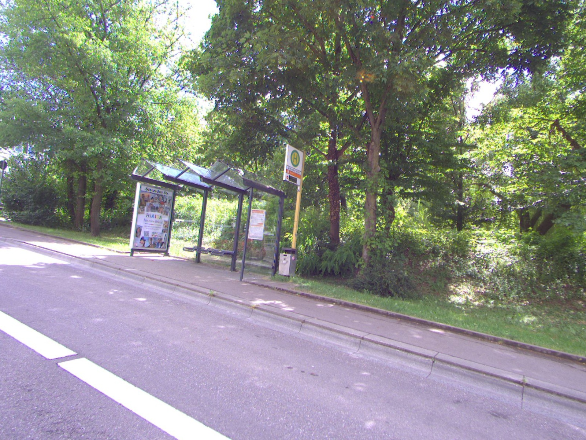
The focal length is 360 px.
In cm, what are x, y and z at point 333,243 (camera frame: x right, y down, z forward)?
(157, 87, 1389)

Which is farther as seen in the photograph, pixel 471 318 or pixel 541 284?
pixel 541 284

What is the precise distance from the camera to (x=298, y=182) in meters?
9.94

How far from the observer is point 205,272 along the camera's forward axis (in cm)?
977

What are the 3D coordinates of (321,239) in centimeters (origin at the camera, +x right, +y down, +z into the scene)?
(121, 82, 1538)

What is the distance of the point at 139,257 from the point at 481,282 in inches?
416

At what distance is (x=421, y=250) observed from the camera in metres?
13.1

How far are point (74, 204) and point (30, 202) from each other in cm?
510

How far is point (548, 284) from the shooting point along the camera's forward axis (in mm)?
10303

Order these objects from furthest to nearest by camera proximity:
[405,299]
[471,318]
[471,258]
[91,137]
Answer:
[91,137] > [471,258] > [405,299] > [471,318]

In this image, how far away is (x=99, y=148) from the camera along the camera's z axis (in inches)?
537

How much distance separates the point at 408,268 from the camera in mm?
10134

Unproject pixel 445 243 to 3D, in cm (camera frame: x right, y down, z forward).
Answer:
(584, 87, 1356)

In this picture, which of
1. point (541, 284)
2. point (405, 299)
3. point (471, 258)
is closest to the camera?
point (405, 299)

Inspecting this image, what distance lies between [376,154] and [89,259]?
25.6ft

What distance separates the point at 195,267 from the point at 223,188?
2.36 m

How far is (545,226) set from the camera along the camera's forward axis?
67.8 feet

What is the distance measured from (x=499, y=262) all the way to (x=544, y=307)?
109 inches

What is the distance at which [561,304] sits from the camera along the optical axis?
9.23m

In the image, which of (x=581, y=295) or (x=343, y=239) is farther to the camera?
(x=343, y=239)

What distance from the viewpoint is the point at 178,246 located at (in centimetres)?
1682

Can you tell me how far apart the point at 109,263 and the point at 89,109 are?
33.9 feet
